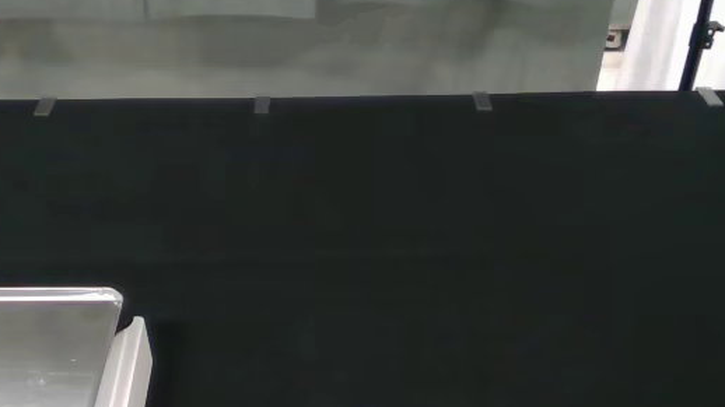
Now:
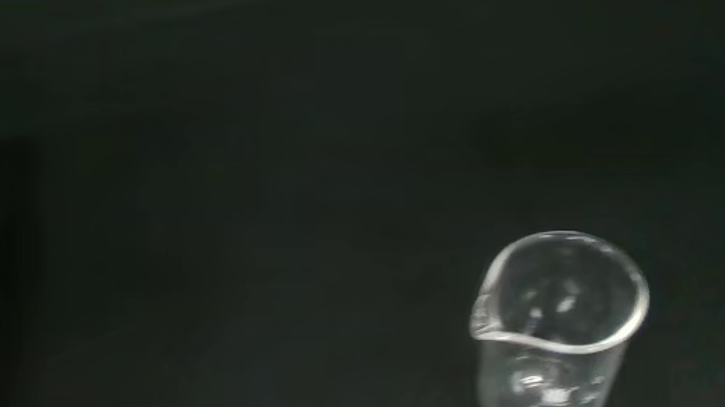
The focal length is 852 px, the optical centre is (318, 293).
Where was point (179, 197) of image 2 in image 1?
[275, 374]
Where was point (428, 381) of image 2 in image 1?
out of view
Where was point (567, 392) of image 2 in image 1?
out of view
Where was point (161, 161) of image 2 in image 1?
[266, 349]
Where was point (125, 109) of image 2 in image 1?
[246, 313]
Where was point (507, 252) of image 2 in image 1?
out of view
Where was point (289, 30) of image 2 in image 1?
[358, 279]
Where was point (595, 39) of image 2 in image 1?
[556, 318]
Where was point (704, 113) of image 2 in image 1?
[618, 376]
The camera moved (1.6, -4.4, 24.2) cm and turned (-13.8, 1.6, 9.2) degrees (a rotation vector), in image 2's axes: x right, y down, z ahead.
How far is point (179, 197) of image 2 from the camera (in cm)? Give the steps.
In image 1: (275, 374)
Lens distortion: small
Corrected for the turn = (275, 374) rotated by (13.8, -1.6, -9.2) degrees = (248, 176)
Shift in x = 248 - 179 = 69 px
Pixels from centre = 248 - 318 = -70 px
Depth = (focal length · move right - pixels from centre · move ahead) / shift = (852 · 1.6 - (-70) · 24.2) / 69 = (1363.2 - (-1694)) / 69 = 3057.2 / 69 = 44.3 cm
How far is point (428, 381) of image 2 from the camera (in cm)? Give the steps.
In image 1: out of view, so can't triangulate
Estimated depth ≈ 36.9 cm
